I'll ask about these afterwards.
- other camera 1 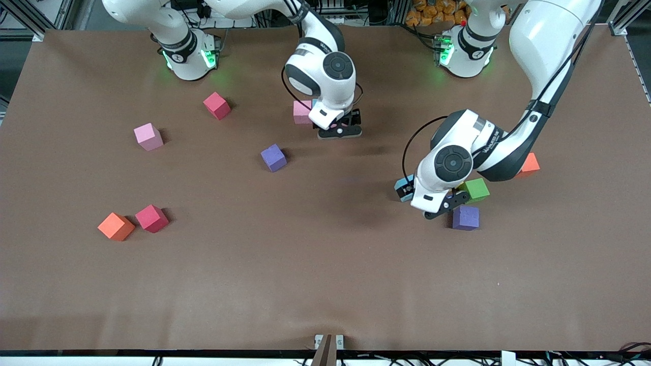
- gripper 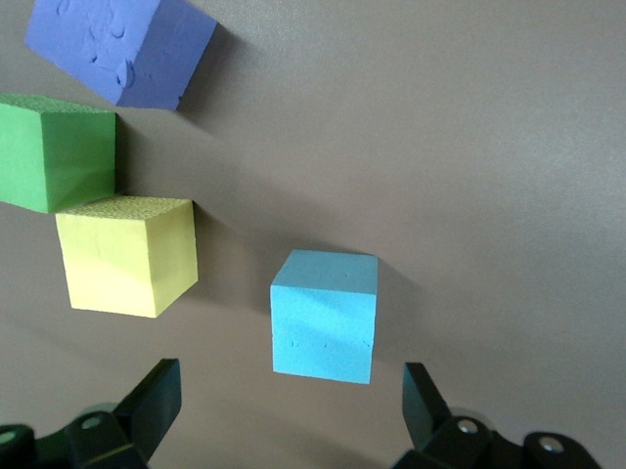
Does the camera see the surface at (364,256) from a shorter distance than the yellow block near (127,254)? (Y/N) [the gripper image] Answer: N
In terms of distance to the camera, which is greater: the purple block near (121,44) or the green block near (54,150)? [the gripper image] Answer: green block
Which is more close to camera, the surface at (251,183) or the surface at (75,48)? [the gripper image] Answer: surface at (75,48)
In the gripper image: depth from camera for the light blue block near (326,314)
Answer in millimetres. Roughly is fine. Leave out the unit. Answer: 212
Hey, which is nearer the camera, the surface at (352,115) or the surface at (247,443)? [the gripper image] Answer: surface at (352,115)
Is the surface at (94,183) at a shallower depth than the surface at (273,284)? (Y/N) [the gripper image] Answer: N
